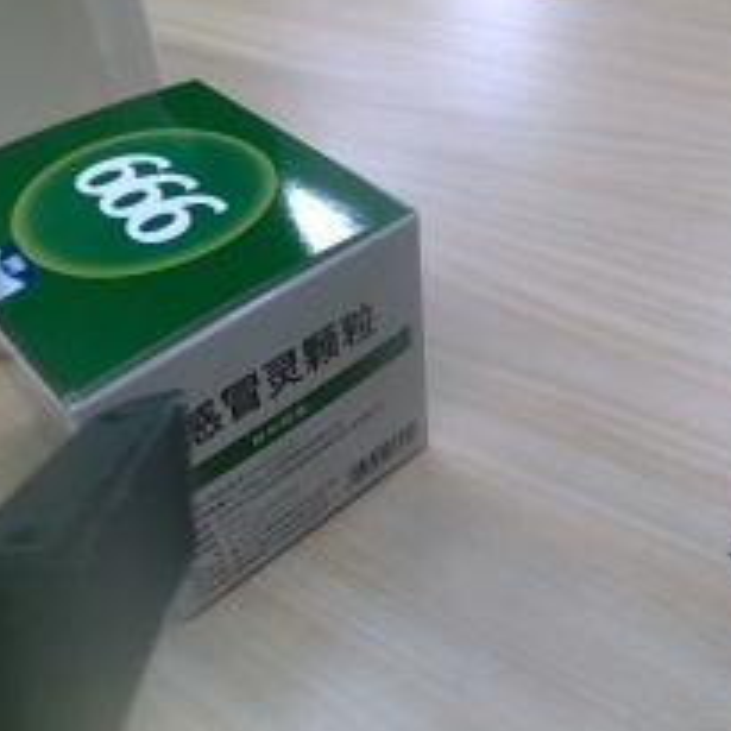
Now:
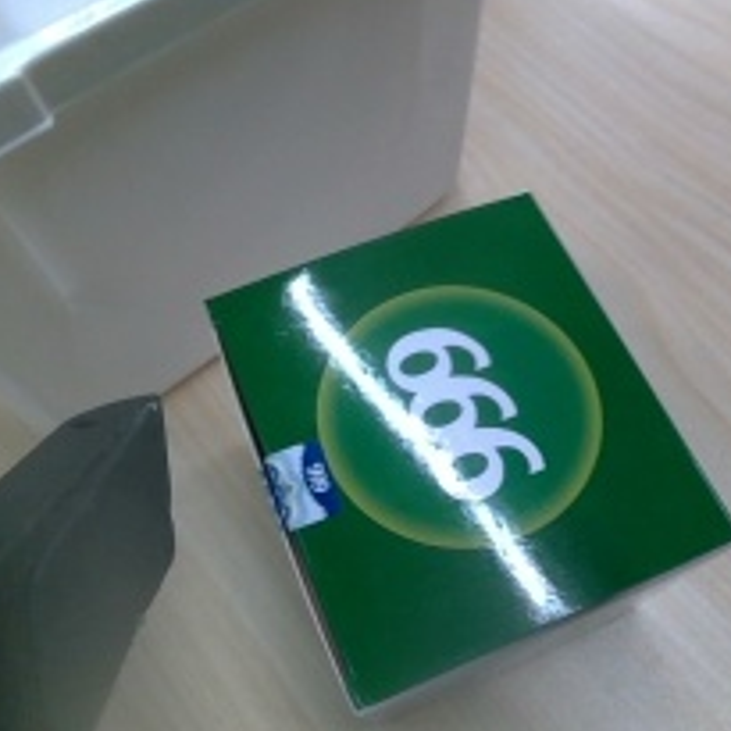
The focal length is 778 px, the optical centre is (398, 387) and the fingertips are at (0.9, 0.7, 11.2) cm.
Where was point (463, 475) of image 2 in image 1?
[152, 229]
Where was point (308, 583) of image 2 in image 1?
[13, 340]
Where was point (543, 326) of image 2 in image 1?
[220, 138]
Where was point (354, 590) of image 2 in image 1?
[55, 325]
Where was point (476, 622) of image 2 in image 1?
[176, 312]
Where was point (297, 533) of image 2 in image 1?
out of view
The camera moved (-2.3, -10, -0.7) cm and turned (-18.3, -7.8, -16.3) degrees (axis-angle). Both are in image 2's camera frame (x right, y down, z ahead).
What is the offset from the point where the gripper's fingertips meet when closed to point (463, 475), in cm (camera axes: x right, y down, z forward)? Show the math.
In image 1: (152, 229)
Lens distortion: small
Without the rotation = (152, 229) rotated by (18.3, 7.8, 16.3) degrees = (335, -103)
Parallax in y = -103 - 475 = -578 px
Pixels from centre = -103 - 387 = -490 px
Depth = (focal length * move down - pixels from centre * move ahead) / parallax = (778 * (-10) - (-490) * (-0.7)) / (-578) = (-7780 - 343) / (-578) = -8123 / (-578) = 14.1 cm
Right of the camera = (x - centre x) * depth / focal length = (463 - 398) * 14.1 / 778 = 1.2 cm
Down from the camera = (y - centre y) * depth / focal length = (475 - 387) * 14.1 / 778 = 1.6 cm
From the fingertips = (right, down, depth) - fingertips = (1.2, 1.6, 14.1) - (0.9, 0.7, 11.2) = (0.3, 0.9, 2.9) cm
Would the fingertips close on that exact spot? no
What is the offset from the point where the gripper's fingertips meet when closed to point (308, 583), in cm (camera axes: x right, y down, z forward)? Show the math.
In image 1: (13, 340)
Lens distortion: small
Without the rotation = (13, 340) rotated by (18.3, 7.8, 16.3) degrees = (173, -10)
Parallax in y = -10 - 583 = -593 px
Pixels from centre = -10 - 387 = -397 px
Depth = (focal length * move down - pixels from centre * move ahead) / parallax = (778 * (-10) - (-397) * (-0.7)) / (-593) = (-7780 - 277.9) / (-593) = -8057.9 / (-593) = 13.6 cm
Right of the camera = (x - centre x) * depth / focal length = (308 - 398) * 13.6 / 778 = -1.6 cm
Down from the camera = (y - centre y) * depth / focal length = (583 - 387) * 13.6 / 778 = 3.4 cm
From the fingertips = (right, down, depth) - fingertips = (-1.6, 3.4, 13.6) - (0.9, 0.7, 11.2) = (-2.5, 2.7, 2.4) cm
Would the fingertips close on that exact spot? no
